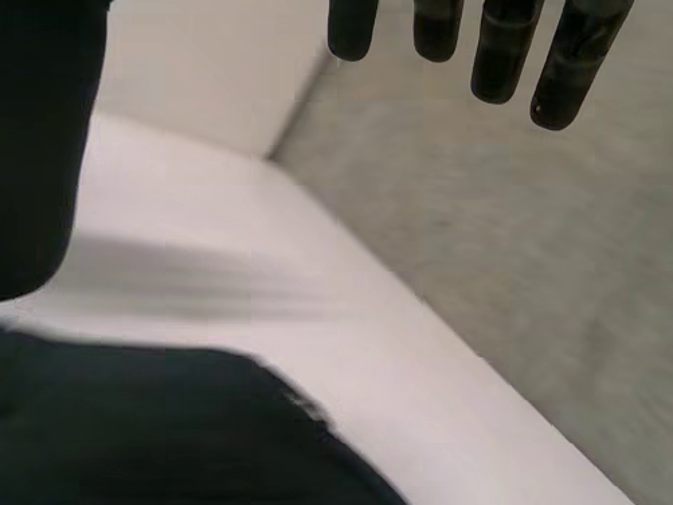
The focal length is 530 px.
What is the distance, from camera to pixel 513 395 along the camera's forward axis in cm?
61.1

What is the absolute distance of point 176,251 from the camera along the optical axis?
1.560 ft

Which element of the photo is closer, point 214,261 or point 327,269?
point 214,261

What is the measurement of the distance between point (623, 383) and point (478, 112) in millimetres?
370

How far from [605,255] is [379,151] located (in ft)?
1.16

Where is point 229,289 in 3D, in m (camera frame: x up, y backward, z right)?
(-0.033, -0.471, -0.095)

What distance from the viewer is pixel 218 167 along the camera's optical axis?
746mm

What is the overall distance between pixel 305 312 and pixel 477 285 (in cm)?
26.4

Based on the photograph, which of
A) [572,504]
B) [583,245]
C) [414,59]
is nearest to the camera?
[572,504]

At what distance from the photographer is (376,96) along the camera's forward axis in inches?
31.91

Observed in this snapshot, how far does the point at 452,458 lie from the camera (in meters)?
0.43

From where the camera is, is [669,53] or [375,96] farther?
[375,96]

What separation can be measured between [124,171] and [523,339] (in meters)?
0.49

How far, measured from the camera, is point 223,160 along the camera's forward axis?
793 millimetres

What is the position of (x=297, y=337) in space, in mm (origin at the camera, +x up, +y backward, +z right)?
(-74, -464, -34)

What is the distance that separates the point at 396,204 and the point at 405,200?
14 millimetres

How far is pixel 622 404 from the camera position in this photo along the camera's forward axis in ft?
1.82

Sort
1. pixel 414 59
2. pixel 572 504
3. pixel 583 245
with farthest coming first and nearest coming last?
1. pixel 414 59
2. pixel 583 245
3. pixel 572 504

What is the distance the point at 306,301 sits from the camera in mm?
534

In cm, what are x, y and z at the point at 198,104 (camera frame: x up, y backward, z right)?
(22.2, -78.4, -20.6)

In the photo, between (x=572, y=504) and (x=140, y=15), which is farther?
(x=140, y=15)

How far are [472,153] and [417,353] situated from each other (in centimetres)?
28.6

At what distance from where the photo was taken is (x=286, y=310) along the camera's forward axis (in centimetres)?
49.5
